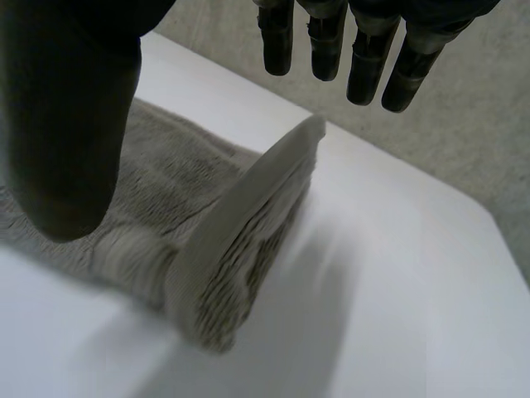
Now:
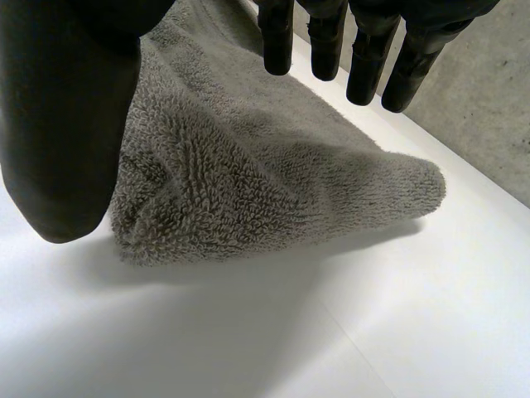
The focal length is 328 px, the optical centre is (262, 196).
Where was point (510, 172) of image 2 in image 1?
[283, 82]
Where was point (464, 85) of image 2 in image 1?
[231, 15]
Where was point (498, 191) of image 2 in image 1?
[274, 100]
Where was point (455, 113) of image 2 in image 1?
[232, 42]
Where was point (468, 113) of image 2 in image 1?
[241, 39]
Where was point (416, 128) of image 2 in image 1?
[203, 63]
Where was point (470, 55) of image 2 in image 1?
out of view
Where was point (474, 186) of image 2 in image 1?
[248, 99]
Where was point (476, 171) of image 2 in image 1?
[259, 88]
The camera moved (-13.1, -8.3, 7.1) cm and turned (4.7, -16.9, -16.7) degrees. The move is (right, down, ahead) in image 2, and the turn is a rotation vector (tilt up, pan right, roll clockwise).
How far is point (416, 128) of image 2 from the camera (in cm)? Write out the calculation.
Same point in image 1: (203, 63)
Lens distortion: small
Corrected for the turn = (203, 63) rotated by (-4.7, 16.9, 16.7) degrees = (336, 95)
Disparity in x = 336 - 416 = -80 px
Pixels from centre = 336 - 262 = 74 px
Depth = (focal length * move right - pixels from centre * move ahead) / disparity = (328 * (-13.1) - 74 * 7.1) / (-80) = (-4296.8 - 525.4) / (-80) = -4822.2 / (-80) = 60.3 cm
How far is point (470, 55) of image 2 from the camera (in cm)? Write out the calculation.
Same point in image 1: out of view, so can't triangulate
Depth by eye: about 55.3 cm
